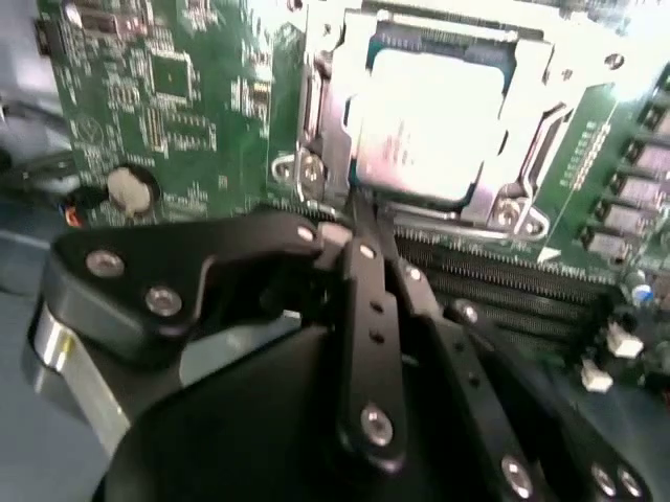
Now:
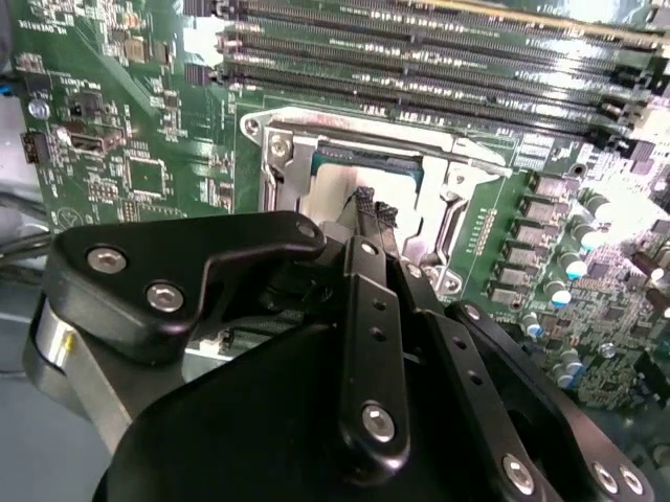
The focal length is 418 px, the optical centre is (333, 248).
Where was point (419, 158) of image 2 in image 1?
[511, 45]
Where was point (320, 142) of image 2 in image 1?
[380, 23]
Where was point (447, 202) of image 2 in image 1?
[543, 112]
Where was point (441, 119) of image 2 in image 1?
out of view
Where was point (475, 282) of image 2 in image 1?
[567, 227]
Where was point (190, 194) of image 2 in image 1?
[219, 99]
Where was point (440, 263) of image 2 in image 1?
[524, 195]
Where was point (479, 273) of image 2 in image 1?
[574, 214]
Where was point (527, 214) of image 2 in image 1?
[657, 130]
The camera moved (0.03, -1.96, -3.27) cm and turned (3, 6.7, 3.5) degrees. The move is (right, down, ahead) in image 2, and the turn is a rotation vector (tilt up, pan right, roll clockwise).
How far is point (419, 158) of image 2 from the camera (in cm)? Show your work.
In image 1: (511, 45)
Lens distortion: small
Corrected for the turn = (511, 45) rotated by (-3, -6.7, -3.5) degrees = (441, 70)
Disparity in y = 70 - 158 = -88 px
Pixels from centre = 70 - 248 = -178 px
Depth = (focal length × move down - pixels from centre × move ahead) / disparity = (418 × (-1.96) - (-178) × (-3.27)) / (-88) = (-819.28 - 582.06) / (-88) = -1401.34 / (-88) = 15.9 cm
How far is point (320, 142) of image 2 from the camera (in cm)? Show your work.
In image 1: (380, 23)
Lens distortion: small
Corrected for the turn = (380, 23) rotated by (-3, -6.7, -3.5) degrees = (318, 50)
Disparity in y = 50 - 142 = -92 px
Pixels from centre = 50 - 248 = -198 px
Depth = (focal length × move down - pixels from centre × move ahead) / disparity = (418 × (-1.96) - (-198) × (-3.27)) / (-92) = (-819.28 - 647.46) / (-92) = -1466.74 / (-92) = 15.9 cm
